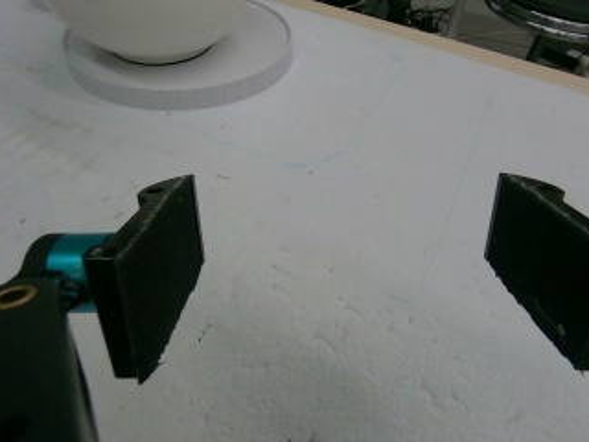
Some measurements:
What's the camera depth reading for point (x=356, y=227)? Somewhere near 20.2 centimetres.
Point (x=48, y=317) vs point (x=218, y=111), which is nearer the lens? Should be point (x=48, y=317).
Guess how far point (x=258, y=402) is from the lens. That's 14.6 centimetres.
